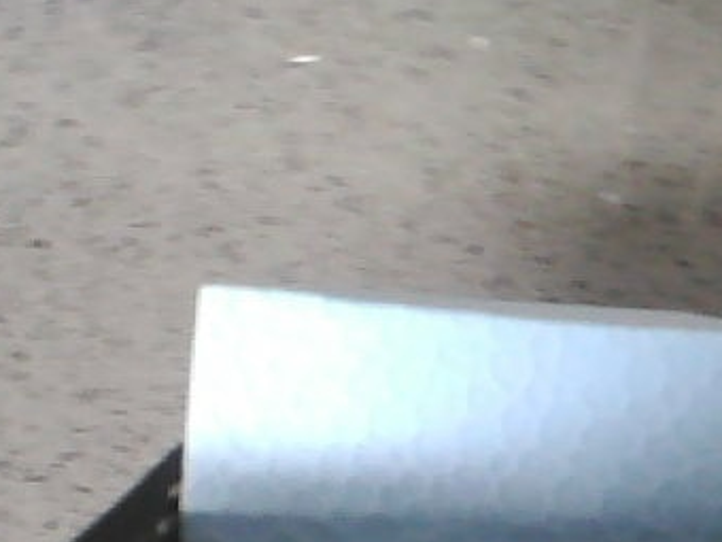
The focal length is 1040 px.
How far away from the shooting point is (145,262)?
0.267 m

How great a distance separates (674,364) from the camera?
0.099m

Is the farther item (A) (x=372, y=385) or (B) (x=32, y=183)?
(B) (x=32, y=183)

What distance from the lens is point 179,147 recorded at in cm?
26.9

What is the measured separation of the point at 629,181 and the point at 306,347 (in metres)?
0.157

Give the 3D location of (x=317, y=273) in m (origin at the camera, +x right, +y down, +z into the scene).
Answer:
(-0.010, 0.000, 0.257)

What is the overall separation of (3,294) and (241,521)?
189 mm

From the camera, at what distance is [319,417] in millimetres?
103

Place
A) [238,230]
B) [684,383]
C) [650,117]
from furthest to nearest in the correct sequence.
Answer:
[238,230]
[650,117]
[684,383]

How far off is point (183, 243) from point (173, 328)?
0.021 meters

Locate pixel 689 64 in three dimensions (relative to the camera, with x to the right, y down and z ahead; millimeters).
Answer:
(78, -49, 242)

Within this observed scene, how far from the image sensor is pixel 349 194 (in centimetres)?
25.7

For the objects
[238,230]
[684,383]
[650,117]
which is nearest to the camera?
[684,383]

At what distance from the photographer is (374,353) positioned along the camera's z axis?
10.3cm

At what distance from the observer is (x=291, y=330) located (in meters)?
0.104

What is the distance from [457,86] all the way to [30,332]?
0.401 feet

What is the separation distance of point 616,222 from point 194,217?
10.4 cm

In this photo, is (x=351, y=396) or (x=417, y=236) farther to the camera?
(x=417, y=236)

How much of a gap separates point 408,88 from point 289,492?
6.64 inches

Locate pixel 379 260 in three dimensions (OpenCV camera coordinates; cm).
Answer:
(0.4, -0.3, 25.4)

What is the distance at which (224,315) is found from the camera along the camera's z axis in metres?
0.104

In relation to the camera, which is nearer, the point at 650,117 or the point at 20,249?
the point at 650,117

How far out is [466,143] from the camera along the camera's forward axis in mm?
252
